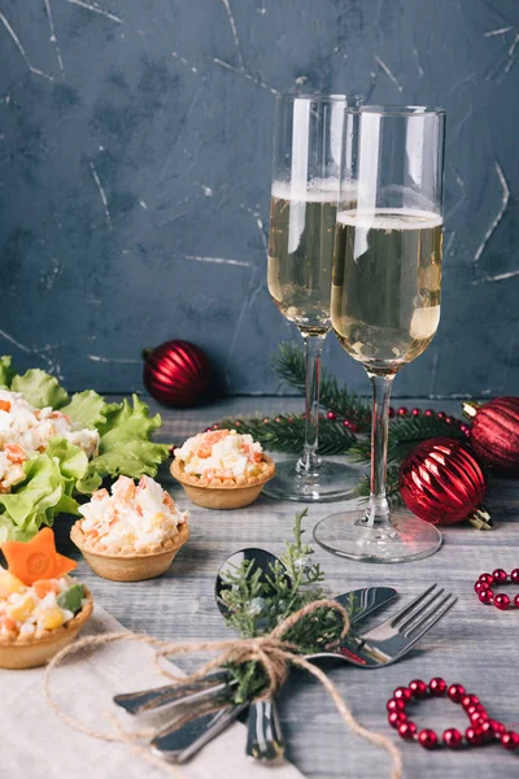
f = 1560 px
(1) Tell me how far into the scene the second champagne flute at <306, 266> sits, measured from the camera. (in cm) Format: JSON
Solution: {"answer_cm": 85.9}
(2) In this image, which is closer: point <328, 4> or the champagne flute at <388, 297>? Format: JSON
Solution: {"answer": "champagne flute at <388, 297>"}
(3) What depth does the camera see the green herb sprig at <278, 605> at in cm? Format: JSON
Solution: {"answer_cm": 69.5}
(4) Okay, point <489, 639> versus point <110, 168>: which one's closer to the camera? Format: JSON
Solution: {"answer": "point <489, 639>"}
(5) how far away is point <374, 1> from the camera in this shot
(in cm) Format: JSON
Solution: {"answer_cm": 103.2}
